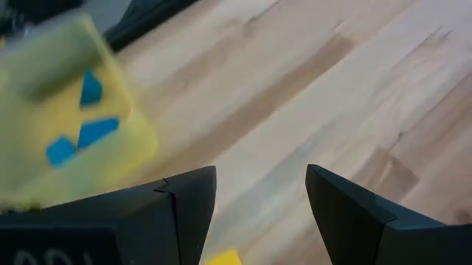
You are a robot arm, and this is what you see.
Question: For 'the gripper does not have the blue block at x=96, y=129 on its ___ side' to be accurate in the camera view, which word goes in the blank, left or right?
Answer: right

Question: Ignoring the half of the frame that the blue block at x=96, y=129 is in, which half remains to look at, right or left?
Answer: right

